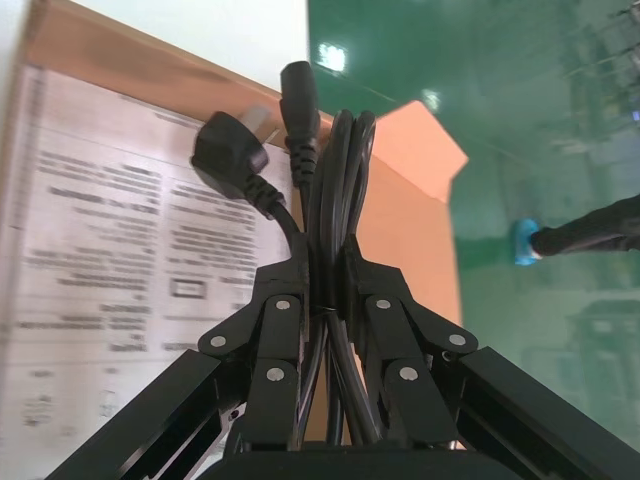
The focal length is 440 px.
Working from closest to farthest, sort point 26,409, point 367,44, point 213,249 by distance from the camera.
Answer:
point 26,409 < point 213,249 < point 367,44

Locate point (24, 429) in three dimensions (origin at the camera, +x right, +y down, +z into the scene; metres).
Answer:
(-0.131, 0.084, 0.185)

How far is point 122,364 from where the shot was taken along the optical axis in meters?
0.220

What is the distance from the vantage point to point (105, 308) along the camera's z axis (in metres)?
0.219

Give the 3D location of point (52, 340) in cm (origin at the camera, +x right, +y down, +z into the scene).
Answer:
(-12.6, 4.7, 19.9)

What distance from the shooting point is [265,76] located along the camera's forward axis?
1.102 ft

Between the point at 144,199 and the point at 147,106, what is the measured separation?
0.057 metres

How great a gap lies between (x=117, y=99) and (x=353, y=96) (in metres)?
1.437

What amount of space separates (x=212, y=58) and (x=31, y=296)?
0.193m

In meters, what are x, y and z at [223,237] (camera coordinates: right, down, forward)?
(-0.062, -0.002, 0.277)

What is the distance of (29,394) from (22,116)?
131mm

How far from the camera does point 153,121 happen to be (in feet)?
0.840

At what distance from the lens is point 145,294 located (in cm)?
23.5

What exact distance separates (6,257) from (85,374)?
2.61 inches

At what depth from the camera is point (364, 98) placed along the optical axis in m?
1.633

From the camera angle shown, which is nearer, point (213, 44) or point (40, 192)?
point (40, 192)

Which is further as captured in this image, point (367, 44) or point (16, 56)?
point (367, 44)

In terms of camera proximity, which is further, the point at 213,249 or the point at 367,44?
the point at 367,44

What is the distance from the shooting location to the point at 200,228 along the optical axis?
10.49 inches

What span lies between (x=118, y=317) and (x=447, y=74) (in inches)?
85.69

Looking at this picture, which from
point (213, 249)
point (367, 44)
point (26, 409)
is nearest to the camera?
point (26, 409)

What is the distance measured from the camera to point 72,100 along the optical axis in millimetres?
223

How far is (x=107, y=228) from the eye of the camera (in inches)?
8.90
